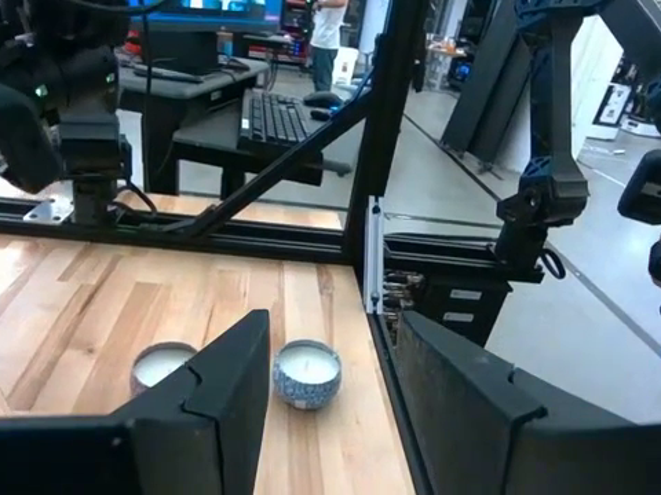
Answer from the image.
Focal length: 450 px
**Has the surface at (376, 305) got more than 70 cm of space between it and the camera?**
No.

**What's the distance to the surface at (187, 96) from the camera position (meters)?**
About 0.829 m.

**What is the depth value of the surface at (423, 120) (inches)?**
About 204.3 in.

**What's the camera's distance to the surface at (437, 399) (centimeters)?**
About 8.4 cm.

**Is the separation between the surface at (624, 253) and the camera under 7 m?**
Yes.

